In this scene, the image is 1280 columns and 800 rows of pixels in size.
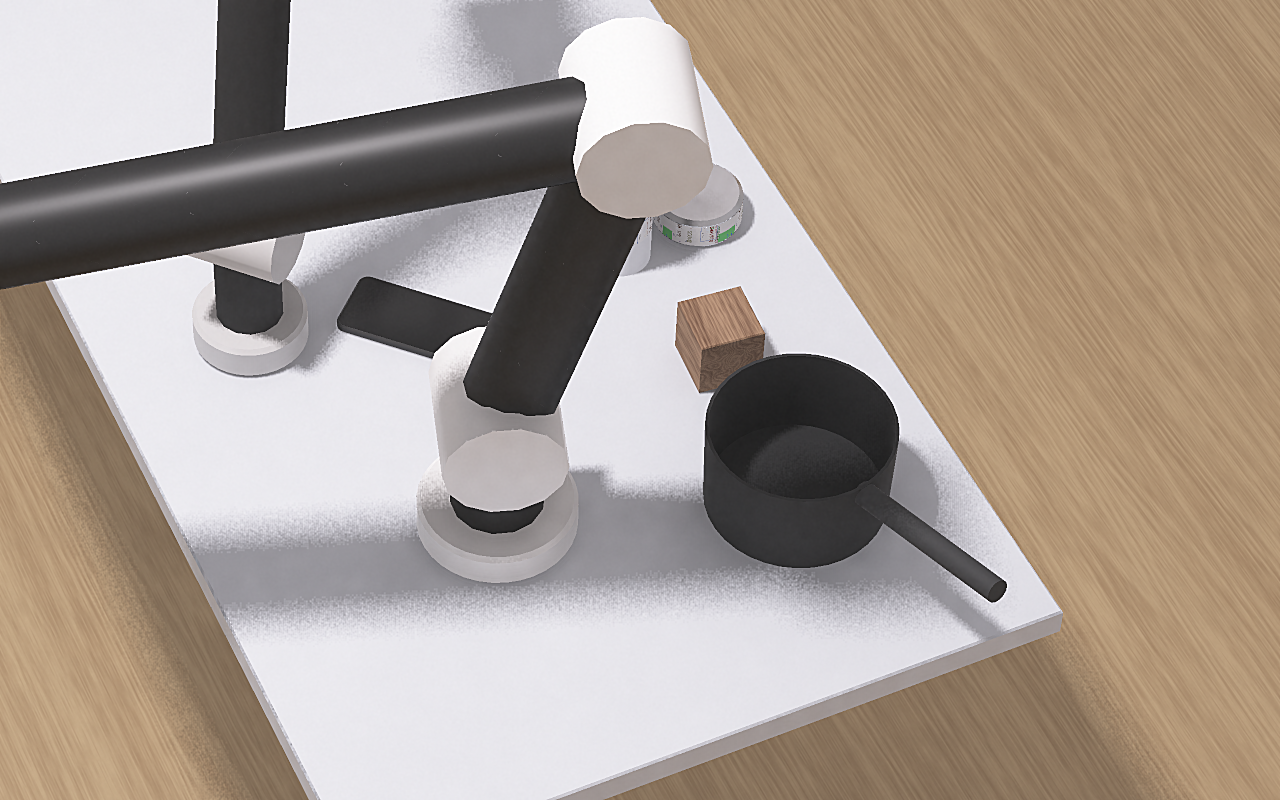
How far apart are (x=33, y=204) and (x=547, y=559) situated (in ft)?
1.973

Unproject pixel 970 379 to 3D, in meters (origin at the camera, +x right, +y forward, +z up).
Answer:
(0.374, 4.650, 0.023)

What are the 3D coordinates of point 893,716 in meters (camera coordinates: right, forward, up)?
(0.267, 4.338, -0.334)

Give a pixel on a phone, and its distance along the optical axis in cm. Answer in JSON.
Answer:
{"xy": [406, 317], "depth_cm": 376.8}

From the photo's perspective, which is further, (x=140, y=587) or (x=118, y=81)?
(x=140, y=587)

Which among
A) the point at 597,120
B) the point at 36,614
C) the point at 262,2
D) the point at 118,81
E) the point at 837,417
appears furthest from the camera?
the point at 36,614

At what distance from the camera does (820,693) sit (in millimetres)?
3515

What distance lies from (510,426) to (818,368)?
13.36 inches

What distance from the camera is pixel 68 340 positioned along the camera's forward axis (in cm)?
464.3

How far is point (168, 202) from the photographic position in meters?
3.226

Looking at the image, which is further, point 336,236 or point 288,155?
point 336,236

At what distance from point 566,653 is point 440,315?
39.8cm

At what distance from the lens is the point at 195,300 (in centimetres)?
374.2

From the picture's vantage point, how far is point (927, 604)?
11.750 ft

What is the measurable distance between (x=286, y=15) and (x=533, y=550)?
1.663 feet

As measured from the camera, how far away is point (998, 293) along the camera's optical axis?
186.51 inches

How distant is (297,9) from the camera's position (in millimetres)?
4039

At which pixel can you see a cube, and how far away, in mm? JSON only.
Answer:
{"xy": [717, 336], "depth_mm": 3695}

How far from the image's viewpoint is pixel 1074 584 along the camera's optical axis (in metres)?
4.462
